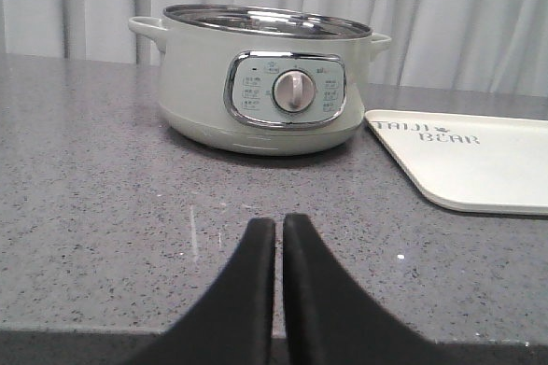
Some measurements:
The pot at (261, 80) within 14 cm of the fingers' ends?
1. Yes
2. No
2

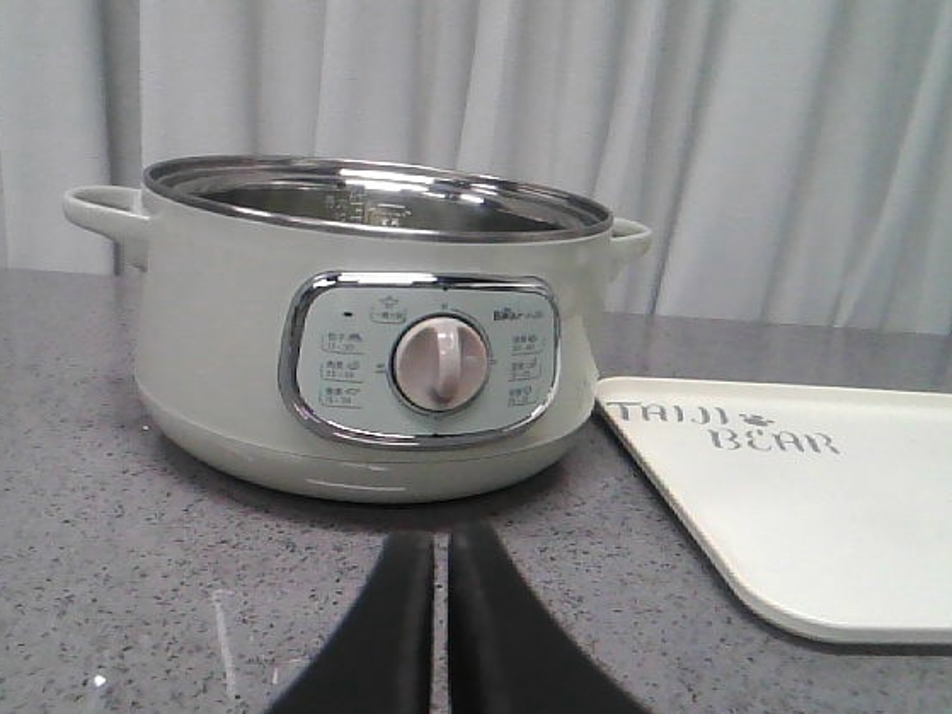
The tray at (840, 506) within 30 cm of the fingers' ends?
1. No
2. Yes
1

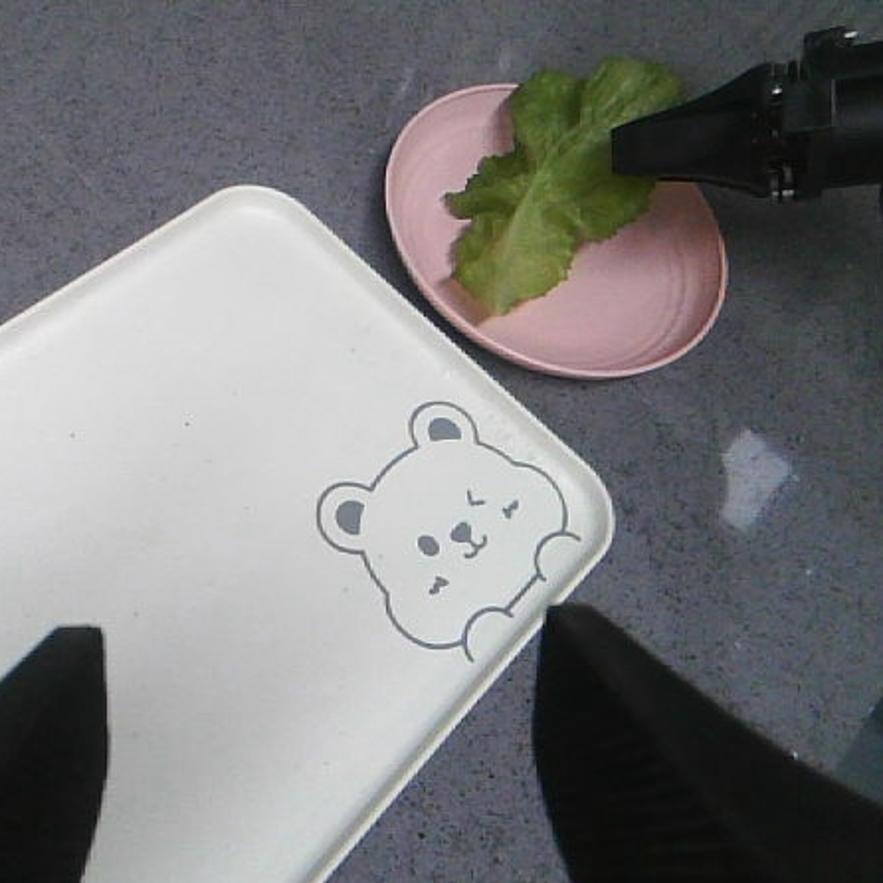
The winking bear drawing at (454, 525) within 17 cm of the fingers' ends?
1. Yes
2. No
2

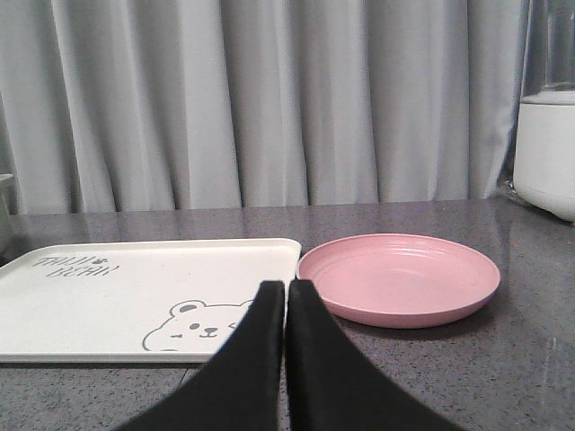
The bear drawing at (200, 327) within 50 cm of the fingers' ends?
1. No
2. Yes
2

